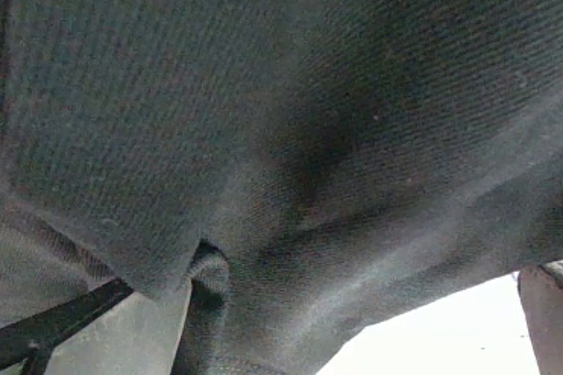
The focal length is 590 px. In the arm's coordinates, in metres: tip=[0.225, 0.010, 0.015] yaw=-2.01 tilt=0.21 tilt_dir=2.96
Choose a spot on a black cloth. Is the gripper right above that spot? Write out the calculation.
Black cloth: at (398, 63)
Where the gripper would land: (351, 265)
Gap right in the image ≈ 0.006 m
Gap up in the image ≈ 0.077 m
Image right, in the arm's axes = (cos(yaw), sin(yaw)) = (cos(-2.01), sin(-2.01)) = (-0.425, -0.905)
Image up, in the arm's axes = (-sin(yaw), cos(yaw)) = (0.905, -0.425)
Move = gap right × image right + gap up × image up = 0.006 × (-0.425, -0.905) + 0.077 × (0.905, -0.425) = (0.067, -0.038) m
Target = tip + move = (0.225, 0.010) + (0.067, -0.038) = (0.292, -0.028) m
Distance to move = √(0.067² + (-0.038)²) = 0.077 m
Lined up (within 0.02 m)? 0.077 ≥ 0.02, so no
